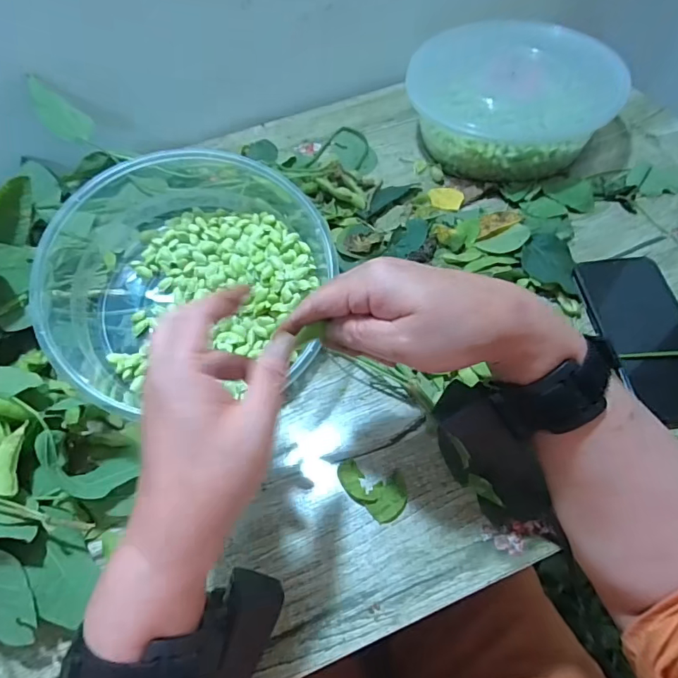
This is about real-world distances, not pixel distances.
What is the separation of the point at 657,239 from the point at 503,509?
13.21 inches

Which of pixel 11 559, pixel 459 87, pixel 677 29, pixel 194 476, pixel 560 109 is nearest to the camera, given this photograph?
pixel 194 476

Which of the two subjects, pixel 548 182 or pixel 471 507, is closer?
pixel 471 507

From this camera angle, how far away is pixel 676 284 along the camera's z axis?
45.4 cm

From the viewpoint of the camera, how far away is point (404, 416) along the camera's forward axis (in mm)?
399

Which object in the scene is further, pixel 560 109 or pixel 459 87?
pixel 459 87

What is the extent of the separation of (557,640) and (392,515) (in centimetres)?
29.2

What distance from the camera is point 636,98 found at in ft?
2.01

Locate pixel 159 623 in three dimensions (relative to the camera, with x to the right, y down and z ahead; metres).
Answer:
(-0.083, 0.131, 0.219)

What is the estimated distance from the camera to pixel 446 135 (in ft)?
1.81

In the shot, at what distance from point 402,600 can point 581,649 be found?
30.6 cm

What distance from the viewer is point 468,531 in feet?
1.14

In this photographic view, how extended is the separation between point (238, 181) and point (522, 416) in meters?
0.39

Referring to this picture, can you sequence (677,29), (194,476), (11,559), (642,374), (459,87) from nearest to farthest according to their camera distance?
1. (194,476)
2. (11,559)
3. (642,374)
4. (459,87)
5. (677,29)

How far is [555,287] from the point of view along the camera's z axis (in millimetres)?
444

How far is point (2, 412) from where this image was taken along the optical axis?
36.0 centimetres

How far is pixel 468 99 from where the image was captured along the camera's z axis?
0.58m

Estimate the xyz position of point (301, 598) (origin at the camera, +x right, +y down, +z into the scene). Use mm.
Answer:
(-26, 182, 332)

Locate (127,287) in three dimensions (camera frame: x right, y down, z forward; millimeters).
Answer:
(-201, -48, 449)

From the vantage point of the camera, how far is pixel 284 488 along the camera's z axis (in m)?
0.37

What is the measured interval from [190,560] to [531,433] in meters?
0.21

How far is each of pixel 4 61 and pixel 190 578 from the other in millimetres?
820

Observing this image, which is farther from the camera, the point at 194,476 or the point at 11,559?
the point at 11,559
